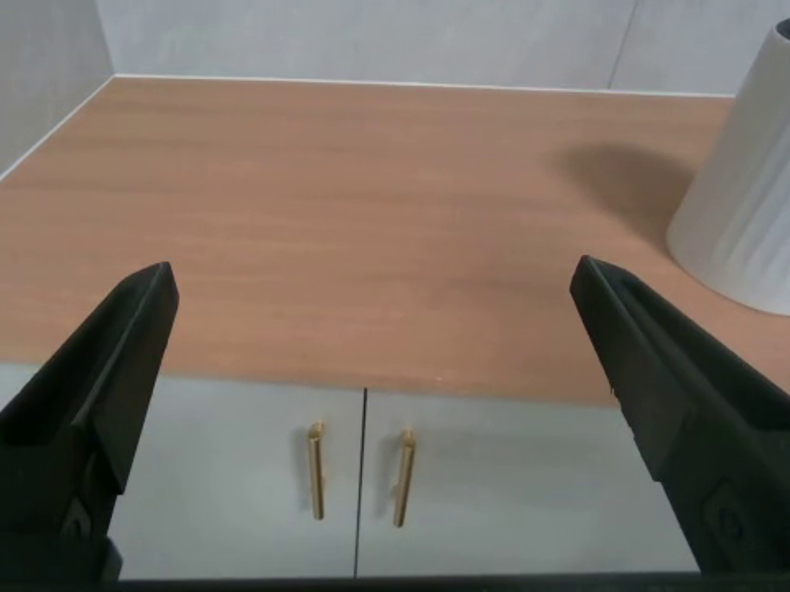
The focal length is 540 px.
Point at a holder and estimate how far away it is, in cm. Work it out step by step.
Location: (780, 173)
Opposite edges: (766, 38), (766, 311)
Apparent size = 311 - 38 = 273 px
True size ~ 21.3 cm
Depth = focal length * true size / apparent size = 540 * 21.3 / 273 = 42.1 cm
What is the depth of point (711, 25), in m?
0.73
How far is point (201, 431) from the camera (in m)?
0.46
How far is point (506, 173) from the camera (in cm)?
59.1
